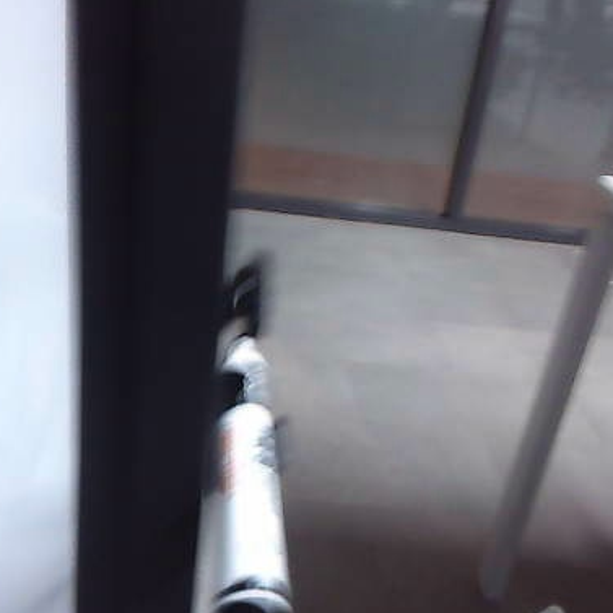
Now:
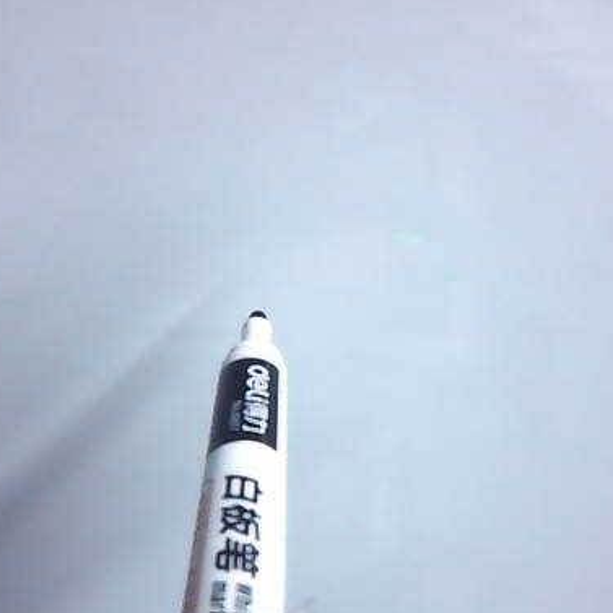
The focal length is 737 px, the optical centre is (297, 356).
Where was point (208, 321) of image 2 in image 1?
out of view
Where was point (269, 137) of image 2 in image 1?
out of view
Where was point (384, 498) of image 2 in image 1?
out of view
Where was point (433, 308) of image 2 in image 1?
out of view
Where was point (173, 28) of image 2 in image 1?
out of view
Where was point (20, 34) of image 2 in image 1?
out of view
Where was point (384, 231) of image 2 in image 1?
out of view
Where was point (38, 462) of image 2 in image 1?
out of view
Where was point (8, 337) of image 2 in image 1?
out of view
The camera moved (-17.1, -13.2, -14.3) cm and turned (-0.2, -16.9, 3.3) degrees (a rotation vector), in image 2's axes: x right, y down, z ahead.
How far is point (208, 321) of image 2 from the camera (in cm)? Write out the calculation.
Same point in image 1: out of view, so can't triangulate
Depth by eye ≈ 29.4 cm
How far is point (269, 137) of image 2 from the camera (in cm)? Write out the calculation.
Same point in image 1: out of view, so can't triangulate
Depth by eye ≈ 25.6 cm
